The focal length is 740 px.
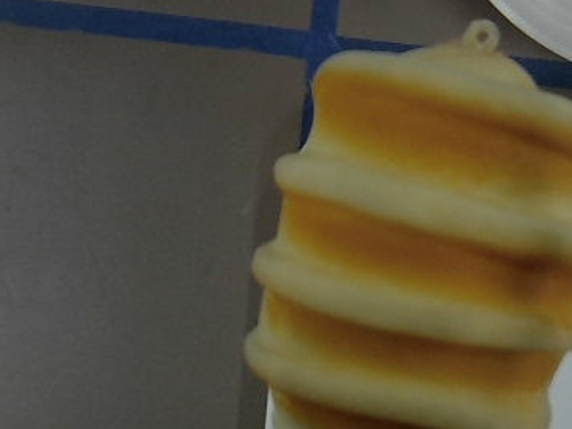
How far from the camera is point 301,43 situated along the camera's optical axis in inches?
11.22

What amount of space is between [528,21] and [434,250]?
173 mm

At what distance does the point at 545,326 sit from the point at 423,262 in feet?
0.081

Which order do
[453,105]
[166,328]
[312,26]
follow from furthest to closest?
[166,328]
[312,26]
[453,105]

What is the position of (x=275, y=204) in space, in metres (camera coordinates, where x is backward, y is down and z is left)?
(-0.298, -0.004, 0.004)

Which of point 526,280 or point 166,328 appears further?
point 166,328

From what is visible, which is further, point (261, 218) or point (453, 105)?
point (261, 218)

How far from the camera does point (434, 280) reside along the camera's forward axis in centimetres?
11.6

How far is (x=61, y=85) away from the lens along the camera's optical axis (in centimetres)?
28.6

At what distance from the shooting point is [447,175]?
4.65 inches

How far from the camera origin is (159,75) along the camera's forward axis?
0.939 ft

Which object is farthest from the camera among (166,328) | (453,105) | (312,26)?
(166,328)

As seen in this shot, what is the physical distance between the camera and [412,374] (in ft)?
0.389

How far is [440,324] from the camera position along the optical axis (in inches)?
4.55

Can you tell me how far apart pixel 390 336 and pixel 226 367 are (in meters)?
0.205

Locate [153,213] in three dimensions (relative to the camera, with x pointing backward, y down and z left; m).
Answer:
(-0.298, 0.000, 0.052)

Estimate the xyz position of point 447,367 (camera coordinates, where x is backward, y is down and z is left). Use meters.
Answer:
(-0.119, 0.025, -0.026)

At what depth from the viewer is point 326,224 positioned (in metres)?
0.120

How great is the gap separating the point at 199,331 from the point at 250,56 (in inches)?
4.47

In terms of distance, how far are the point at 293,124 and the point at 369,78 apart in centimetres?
17.3

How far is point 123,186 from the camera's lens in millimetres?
295

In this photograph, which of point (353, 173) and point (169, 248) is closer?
point (353, 173)

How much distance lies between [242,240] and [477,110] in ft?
0.631
